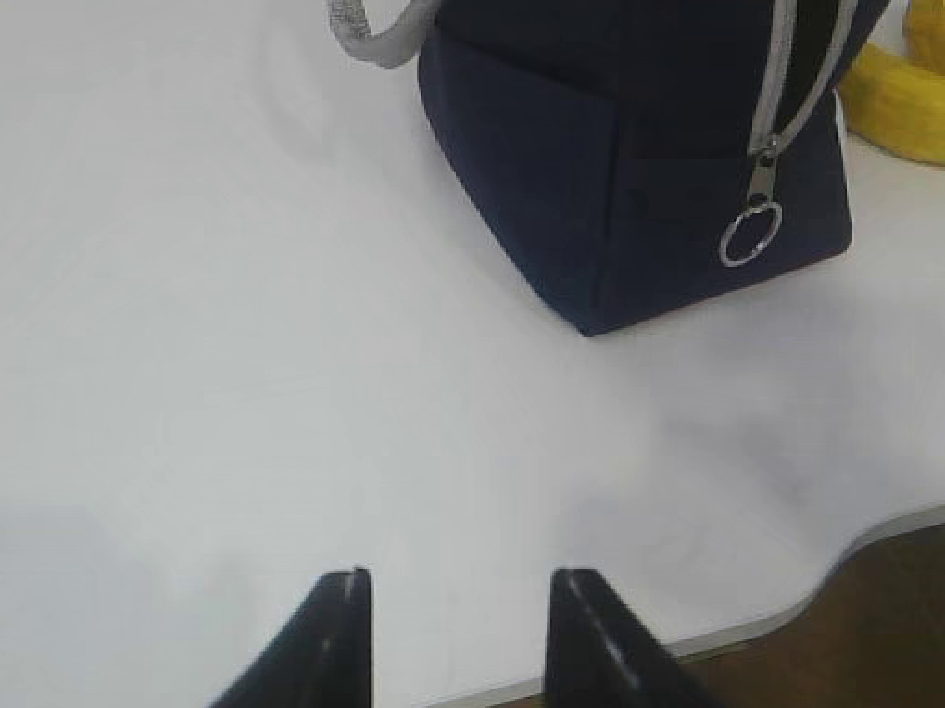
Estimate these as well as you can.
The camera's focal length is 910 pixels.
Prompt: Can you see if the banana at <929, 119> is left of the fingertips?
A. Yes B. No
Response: B. No

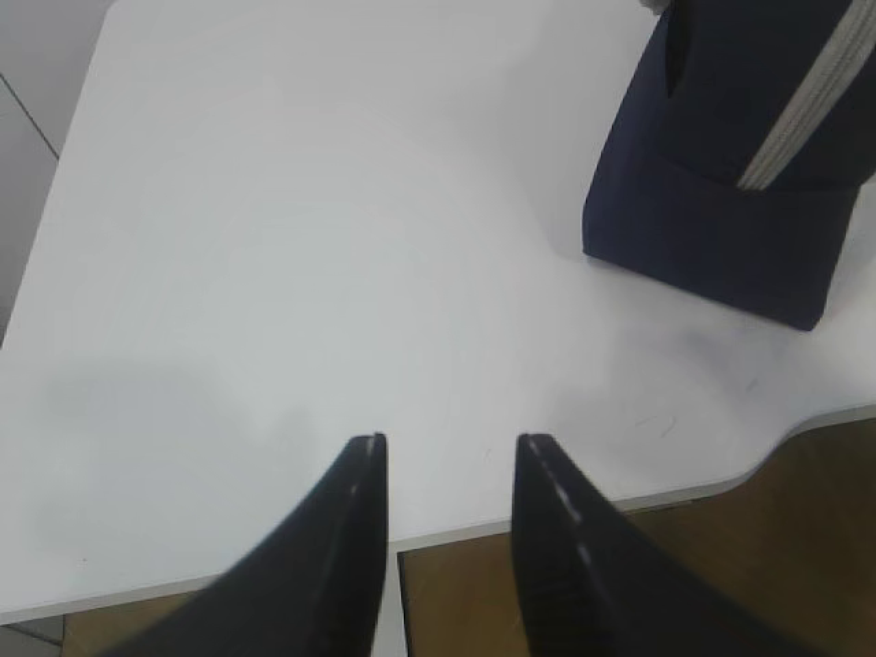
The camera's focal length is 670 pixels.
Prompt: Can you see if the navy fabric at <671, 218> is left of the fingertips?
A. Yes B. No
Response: B. No

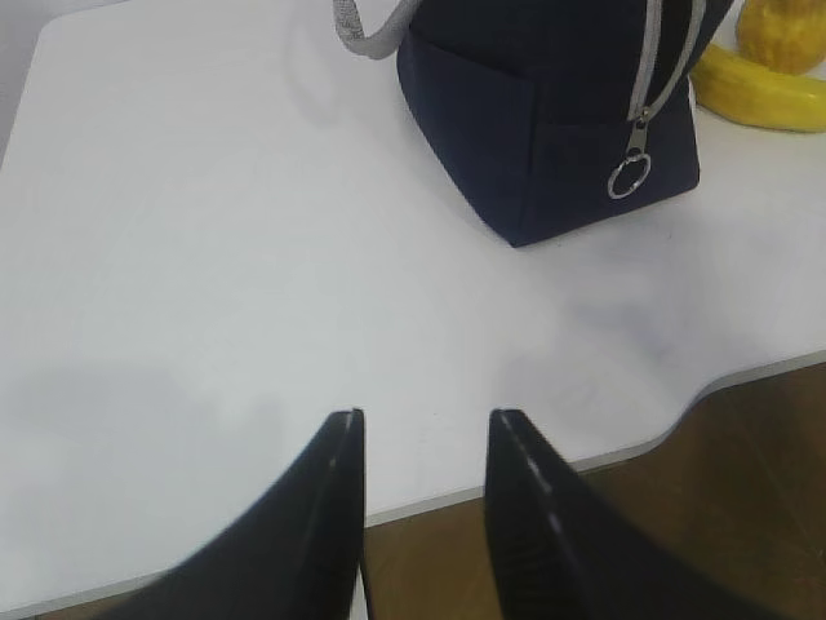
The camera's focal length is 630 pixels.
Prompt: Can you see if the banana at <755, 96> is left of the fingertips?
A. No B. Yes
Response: A. No

